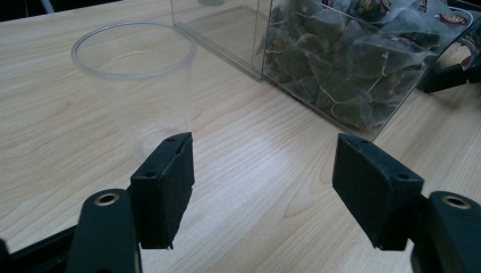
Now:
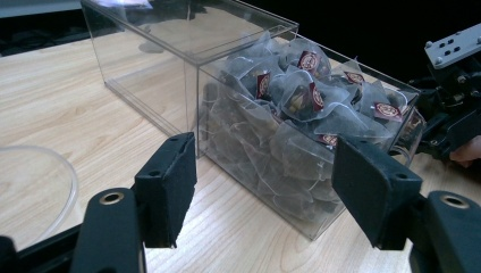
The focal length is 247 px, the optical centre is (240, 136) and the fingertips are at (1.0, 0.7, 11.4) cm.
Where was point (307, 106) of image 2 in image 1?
[375, 7]
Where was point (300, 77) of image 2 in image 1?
out of view
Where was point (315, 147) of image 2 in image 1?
[381, 40]
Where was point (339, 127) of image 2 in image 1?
[404, 28]
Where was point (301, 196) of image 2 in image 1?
[361, 98]
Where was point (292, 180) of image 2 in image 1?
[353, 83]
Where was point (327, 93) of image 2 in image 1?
[393, 1]
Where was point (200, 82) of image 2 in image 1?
out of view
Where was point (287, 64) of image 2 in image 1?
out of view
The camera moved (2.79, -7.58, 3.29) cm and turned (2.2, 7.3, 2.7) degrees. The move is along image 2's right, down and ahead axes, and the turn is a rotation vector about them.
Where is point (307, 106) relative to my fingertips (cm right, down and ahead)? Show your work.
Match in image 1: (375, 7)
Lens distortion: small
Without the rotation = (375, 7) rotated by (-2.2, -7.3, -2.7) degrees = (329, 21)
Disparity in y = 21 - 106 = -85 px
Pixels from centre = 21 - 136 = -115 px
Depth = (focal length · move down - pixels from centre · move ahead) / disparity = (247 · (-7.58) - (-115) · 3.29) / (-85) = (-1872.26 - (-378.35)) / (-85) = -1493.91 / (-85) = 17.6 cm
Right of the camera = (x - centre x) · depth / focal length = (307 - 240) · 17.6 / 247 = 4.8 cm
Down from the camera = (y - centre y) · depth / focal length = (106 - 136) · 17.6 / 247 = -2.1 cm
Offset = (right, down, depth) - fingertips = (4.8, -2.1, 17.6) - (1.0, 0.7, 11.4) = (3.8, -2.8, 6.2) cm
Between the fingers? no
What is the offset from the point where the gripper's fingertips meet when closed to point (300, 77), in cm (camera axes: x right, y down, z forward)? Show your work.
Match in image 1: out of view, so can't triangulate
Estimated depth ≈ 17.6 cm
Right of the camera = (x - centre x) · depth / focal length = (300 - 240) · 17.6 / 247 = 4.3 cm
Down from the camera = (y - centre y) · depth / focal length = (77 - 136) · 17.6 / 247 = -4.2 cm
Offset = (right, down, depth) - fingertips = (4.3, -4.2, 17.6) - (1.0, 0.7, 11.4) = (3.3, -4.9, 6.2) cm
Between the fingers? no
